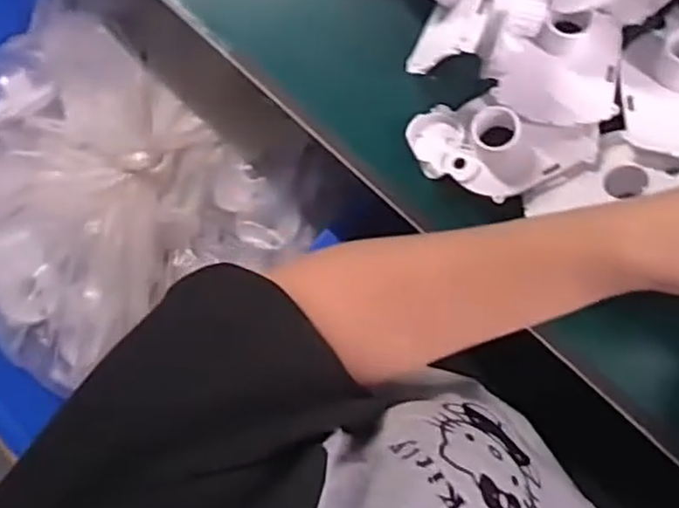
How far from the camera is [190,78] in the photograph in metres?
0.633

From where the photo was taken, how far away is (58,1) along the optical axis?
0.664m

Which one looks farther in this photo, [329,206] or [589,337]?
[329,206]

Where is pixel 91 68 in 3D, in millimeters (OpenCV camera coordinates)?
(-236, -177, 652)

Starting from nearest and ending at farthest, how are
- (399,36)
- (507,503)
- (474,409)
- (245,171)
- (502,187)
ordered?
(507,503), (474,409), (502,187), (399,36), (245,171)

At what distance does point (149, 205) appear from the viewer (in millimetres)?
629

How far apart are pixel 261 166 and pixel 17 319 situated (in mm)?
271

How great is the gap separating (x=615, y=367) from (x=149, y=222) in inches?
16.46

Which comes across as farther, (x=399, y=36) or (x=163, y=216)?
(x=163, y=216)

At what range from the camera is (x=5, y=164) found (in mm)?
651

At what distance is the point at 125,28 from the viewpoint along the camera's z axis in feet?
2.122

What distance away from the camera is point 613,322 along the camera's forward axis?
39.7 cm

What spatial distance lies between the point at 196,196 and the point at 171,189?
2.3 centimetres

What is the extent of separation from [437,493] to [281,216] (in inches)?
16.01

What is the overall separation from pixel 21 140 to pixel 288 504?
58.7cm

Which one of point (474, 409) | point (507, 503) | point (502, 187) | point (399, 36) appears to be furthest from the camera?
point (399, 36)

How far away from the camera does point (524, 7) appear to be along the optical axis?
369 mm

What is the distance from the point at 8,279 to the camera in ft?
2.140

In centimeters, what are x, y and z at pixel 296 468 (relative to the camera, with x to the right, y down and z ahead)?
(-1.4, 7.2, 23.5)

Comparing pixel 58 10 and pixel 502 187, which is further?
pixel 58 10

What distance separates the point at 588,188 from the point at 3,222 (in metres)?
0.533

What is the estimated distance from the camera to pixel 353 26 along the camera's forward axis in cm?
44.9

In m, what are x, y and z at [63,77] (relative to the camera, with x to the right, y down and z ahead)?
(-0.267, -0.172, 0.663)
